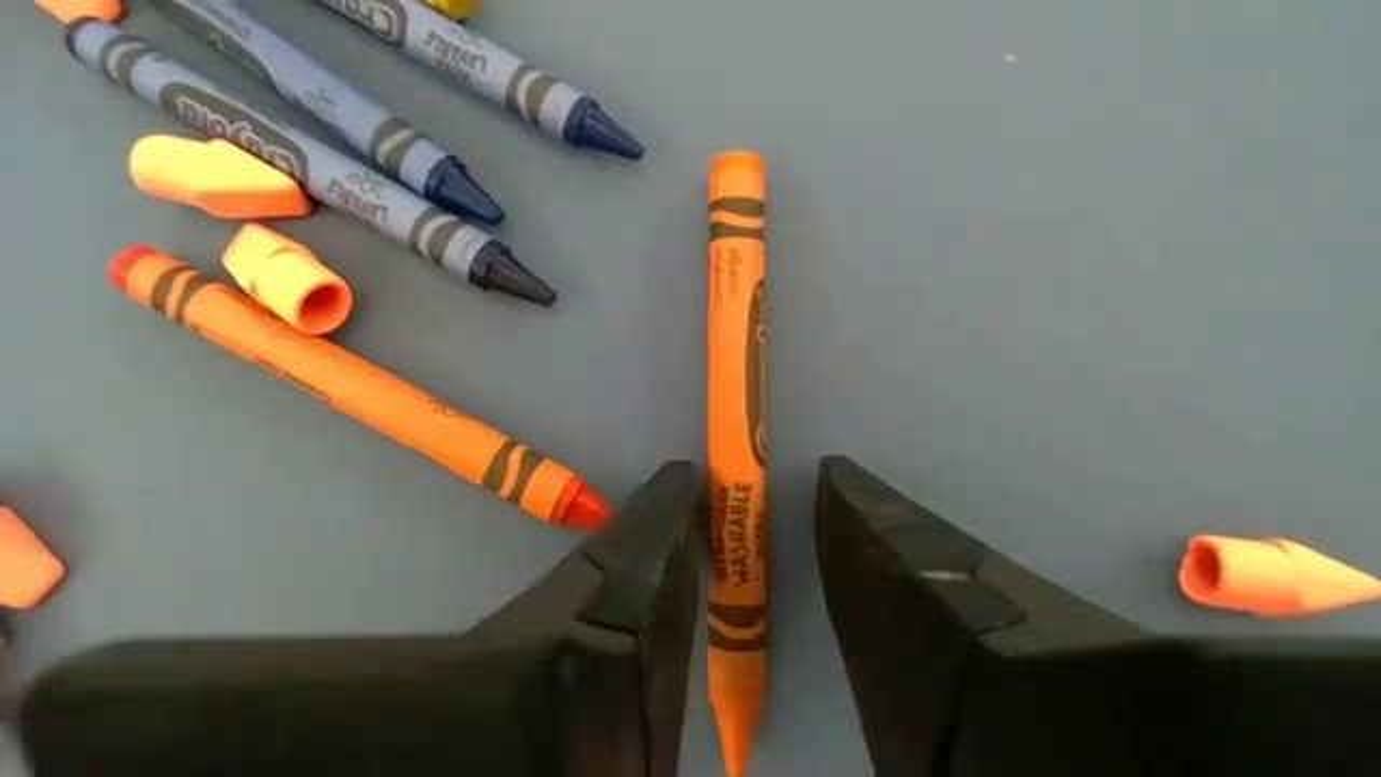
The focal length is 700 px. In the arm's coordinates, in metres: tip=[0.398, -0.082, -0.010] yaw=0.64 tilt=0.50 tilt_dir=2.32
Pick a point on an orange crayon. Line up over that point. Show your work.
Orange crayon: at (736, 411)
Spot straight below the gripper: (755, 503)
Offset right in the picture ≈ -0.003 m
Offset up in the picture ≈ 0.013 m
Picture right, in the arm's axes = (cos(yaw), sin(yaw)) = (cos(0.64), sin(0.64)) = (0.802, 0.597)
Picture up, in the arm's axes = (-sin(yaw), cos(yaw)) = (-0.597, 0.802)
Move = offset right × picture right + offset up × picture up = -0.003 × (0.802, 0.597) + 0.013 × (-0.597, 0.802) = (-0.010, 0.009) m
Target = tip + move = (0.398, -0.082) + (-0.010, 0.009) = (0.388, -0.073) m
Length of the move = √((-0.010)² + 0.009²) = 0.013 m
Lined up already (within 0.02 m)? 0.013 < 0.02, so yes
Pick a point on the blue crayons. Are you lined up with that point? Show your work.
Blue crayons: at (370, 137)
Spot straight below the gripper: (755, 503)
Offset right in the picture ≈ -0.060 m
Offset up in the picture ≈ 0.057 m
Picture right, in the arm's axes = (cos(yaw), sin(yaw)) = (cos(0.64), sin(0.64)) = (0.802, 0.597)
Picture up, in the arm's axes = (-sin(yaw), cos(yaw)) = (-0.597, 0.802)
Move = offset right × picture right + offset up × picture up = -0.060 × (0.802, 0.597) + 0.057 × (-0.597, 0.802) = (-0.082, 0.010) m
Target = tip + move = (0.398, -0.082) + (-0.082, 0.010) = (0.316, -0.072) m
Length of the move = √((-0.082)² + 0.010²) = 0.083 m
Lined up (within 0.02 m)? 0.083 ≥ 0.02, so no
